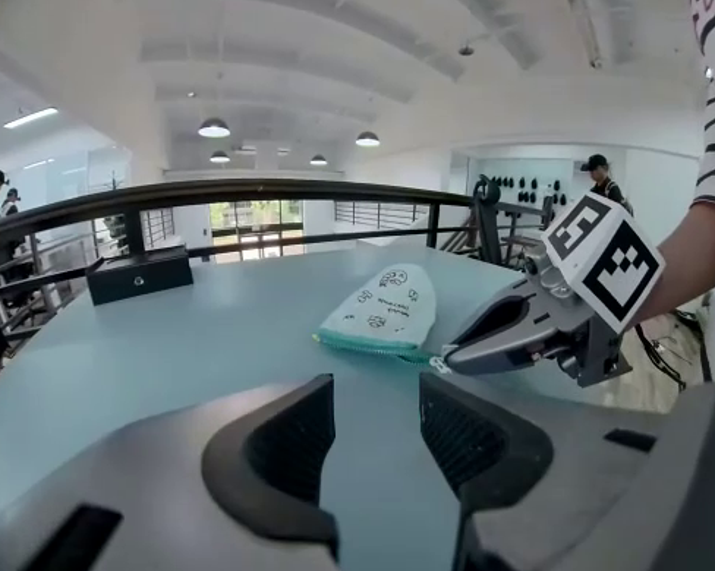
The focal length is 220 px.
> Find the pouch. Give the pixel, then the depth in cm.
(386, 308), 29.9 cm
